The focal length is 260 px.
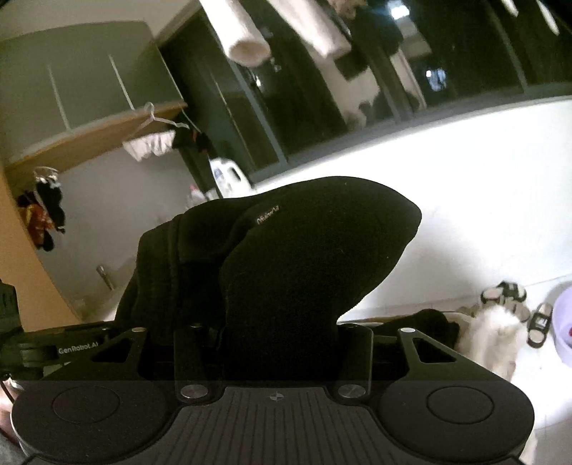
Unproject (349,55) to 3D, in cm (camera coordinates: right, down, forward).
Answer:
(34.4, -83.2, 92.1)

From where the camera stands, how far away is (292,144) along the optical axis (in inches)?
51.56

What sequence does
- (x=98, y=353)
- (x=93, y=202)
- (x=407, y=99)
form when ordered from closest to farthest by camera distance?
(x=98, y=353) → (x=407, y=99) → (x=93, y=202)

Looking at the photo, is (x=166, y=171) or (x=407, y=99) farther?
(x=166, y=171)

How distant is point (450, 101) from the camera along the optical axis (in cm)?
80.2

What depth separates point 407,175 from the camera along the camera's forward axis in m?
0.991

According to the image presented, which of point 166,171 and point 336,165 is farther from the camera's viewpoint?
point 166,171

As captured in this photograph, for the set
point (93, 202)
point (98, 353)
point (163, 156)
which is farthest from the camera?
point (163, 156)

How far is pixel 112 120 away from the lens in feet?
3.569

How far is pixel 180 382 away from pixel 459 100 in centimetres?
125.7

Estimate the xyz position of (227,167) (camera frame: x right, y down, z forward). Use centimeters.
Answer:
(-27.7, -44.5, 152.2)

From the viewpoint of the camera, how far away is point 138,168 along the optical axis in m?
1.396

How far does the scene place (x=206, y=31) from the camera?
1.173 meters

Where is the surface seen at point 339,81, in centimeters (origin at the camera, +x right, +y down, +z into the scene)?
(30.7, -73.6, 101.6)

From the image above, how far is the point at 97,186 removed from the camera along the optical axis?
1.179m

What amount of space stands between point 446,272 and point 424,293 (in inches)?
7.17

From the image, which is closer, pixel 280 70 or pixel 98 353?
pixel 98 353

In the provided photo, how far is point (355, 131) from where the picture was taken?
1105 mm

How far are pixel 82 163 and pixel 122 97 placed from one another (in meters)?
0.436

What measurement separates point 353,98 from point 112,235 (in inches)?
54.34

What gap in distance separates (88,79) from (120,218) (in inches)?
33.50

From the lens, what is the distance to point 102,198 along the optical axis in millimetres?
1193

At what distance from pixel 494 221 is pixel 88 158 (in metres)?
2.108
